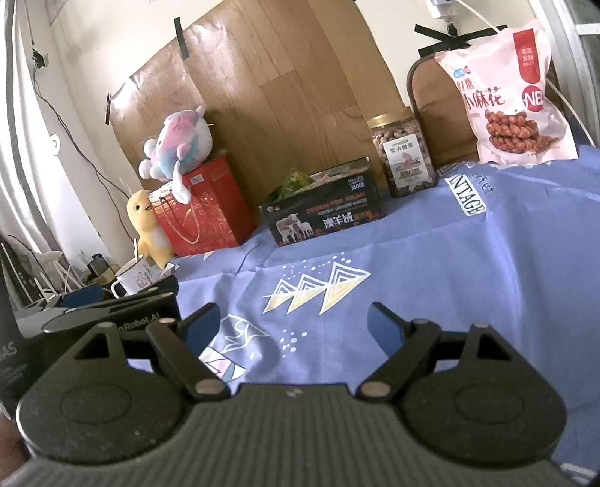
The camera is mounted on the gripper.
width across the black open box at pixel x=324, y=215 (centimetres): 8.8
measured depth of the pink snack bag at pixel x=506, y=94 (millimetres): 298
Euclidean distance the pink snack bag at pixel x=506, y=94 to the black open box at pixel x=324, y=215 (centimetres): 37.9
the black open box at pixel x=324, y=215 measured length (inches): 7.8
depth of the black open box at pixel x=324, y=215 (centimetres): 45.9
